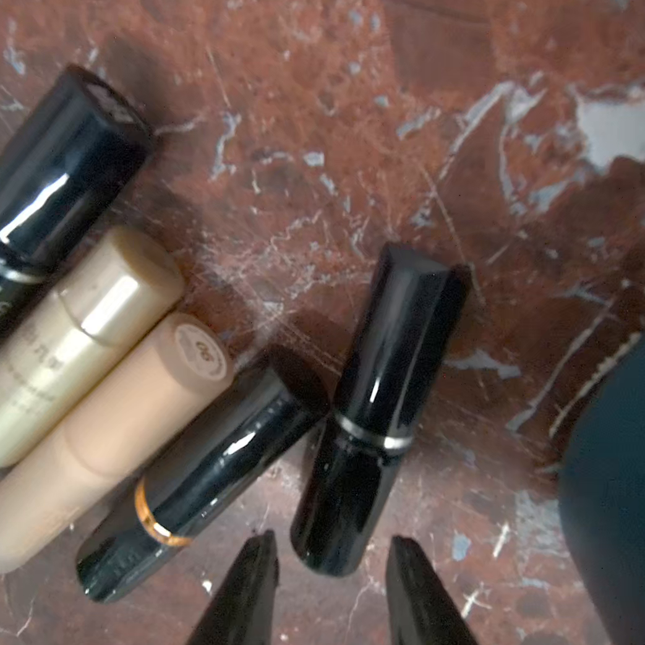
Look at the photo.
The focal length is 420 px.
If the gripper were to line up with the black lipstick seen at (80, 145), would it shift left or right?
Left
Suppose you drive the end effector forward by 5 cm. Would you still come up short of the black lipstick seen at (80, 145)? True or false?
False
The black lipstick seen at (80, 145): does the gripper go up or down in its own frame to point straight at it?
Up
